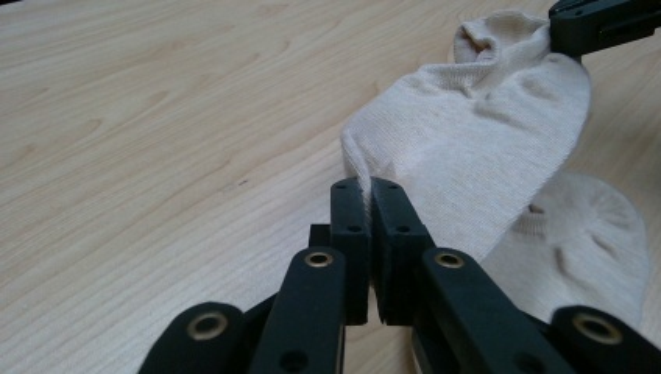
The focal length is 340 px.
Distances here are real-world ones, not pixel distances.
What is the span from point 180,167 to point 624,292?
0.251 meters

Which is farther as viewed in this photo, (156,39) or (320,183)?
(156,39)

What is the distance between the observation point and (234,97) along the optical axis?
0.848 feet

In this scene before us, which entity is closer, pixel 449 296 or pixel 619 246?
pixel 449 296

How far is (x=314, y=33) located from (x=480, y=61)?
0.198m

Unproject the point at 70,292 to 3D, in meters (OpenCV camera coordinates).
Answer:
(-0.127, 0.051, 0.163)

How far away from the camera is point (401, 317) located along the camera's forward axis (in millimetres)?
79

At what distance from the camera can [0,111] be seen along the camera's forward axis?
24.3 cm

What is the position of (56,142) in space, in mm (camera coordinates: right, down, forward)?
(-184, -30, 225)

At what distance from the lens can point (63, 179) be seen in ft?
0.675

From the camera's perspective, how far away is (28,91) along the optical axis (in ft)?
0.844

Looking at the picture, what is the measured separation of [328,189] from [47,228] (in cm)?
15.7

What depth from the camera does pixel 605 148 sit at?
0.231 metres

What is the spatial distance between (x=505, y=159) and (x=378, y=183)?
5.3 cm

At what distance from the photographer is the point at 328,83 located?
27.1 centimetres

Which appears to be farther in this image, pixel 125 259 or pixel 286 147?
pixel 286 147

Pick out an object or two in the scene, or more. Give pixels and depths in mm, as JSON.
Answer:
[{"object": "held sock", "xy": [476, 133], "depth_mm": 142}]

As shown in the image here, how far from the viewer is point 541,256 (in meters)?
0.174
